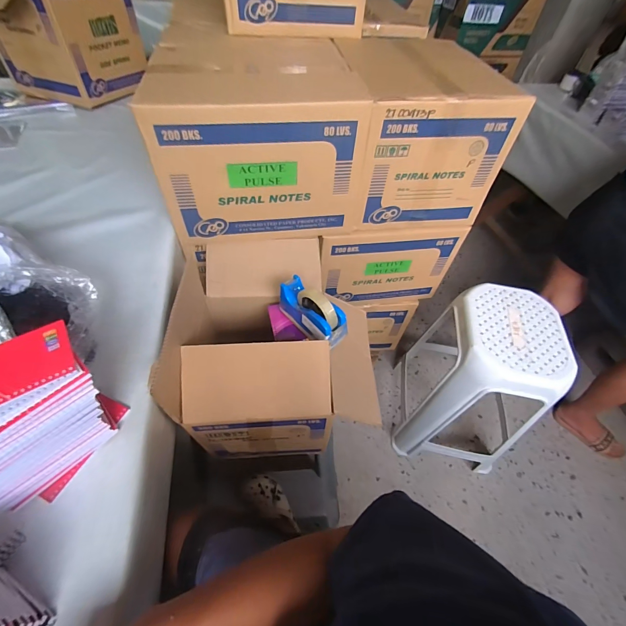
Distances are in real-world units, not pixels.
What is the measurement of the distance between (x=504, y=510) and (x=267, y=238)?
118.7cm

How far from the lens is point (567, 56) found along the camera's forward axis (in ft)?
6.02

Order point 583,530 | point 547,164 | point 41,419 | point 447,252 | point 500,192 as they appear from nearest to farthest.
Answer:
point 41,419 < point 447,252 < point 583,530 < point 547,164 < point 500,192

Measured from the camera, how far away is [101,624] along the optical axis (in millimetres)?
331

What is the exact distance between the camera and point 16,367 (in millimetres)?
343

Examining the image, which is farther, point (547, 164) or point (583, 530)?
point (547, 164)

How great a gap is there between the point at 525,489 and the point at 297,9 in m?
1.61

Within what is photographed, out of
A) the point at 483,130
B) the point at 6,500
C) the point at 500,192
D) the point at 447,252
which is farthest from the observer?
the point at 500,192

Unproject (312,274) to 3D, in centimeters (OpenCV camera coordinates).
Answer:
(-0.1, -9.3, 78.3)

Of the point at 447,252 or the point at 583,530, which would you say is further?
the point at 583,530

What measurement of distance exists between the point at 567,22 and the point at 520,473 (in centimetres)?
228.2

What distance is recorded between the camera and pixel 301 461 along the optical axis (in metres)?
1.00

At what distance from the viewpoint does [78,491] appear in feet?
1.29

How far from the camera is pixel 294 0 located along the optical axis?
748mm

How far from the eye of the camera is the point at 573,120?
121.1 centimetres

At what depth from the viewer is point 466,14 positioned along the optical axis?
165.2 centimetres

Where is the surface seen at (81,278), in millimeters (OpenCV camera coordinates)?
(-351, -52, 486)

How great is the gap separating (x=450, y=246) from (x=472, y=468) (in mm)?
835

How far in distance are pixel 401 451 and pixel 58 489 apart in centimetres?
106.7

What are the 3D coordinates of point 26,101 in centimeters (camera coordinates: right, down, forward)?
(-92.8, -68.4, 104.0)

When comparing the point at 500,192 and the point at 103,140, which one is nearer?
the point at 103,140

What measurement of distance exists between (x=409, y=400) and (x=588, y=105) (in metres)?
1.29

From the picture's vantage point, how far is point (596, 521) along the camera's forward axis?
1088 millimetres
